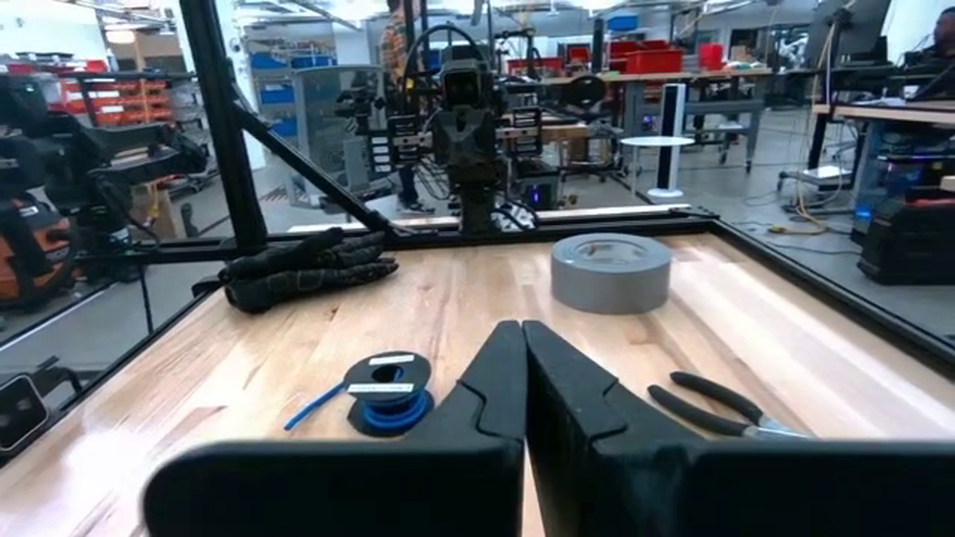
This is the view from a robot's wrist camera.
**Going from the bottom of the image toward the top, which do you get to later: the black spool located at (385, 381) or the grey tape roll?**
the grey tape roll

**Counting objects from the left edge of the photo, would the black spool be counted before the grey tape roll?**
yes

**With a dark bar growing down from the image's top, would the black spool stay uncovered longer than the grey tape roll?**
yes

**Sliding the grey tape roll away from the black spool? Push it right or left, as the camera sees it?**
right

